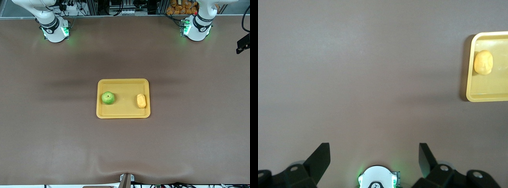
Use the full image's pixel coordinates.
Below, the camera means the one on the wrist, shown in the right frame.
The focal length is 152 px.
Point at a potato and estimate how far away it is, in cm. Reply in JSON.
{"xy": [483, 62], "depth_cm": 54.5}
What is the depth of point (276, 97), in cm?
63.5
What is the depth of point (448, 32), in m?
0.559
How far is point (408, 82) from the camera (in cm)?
60.8
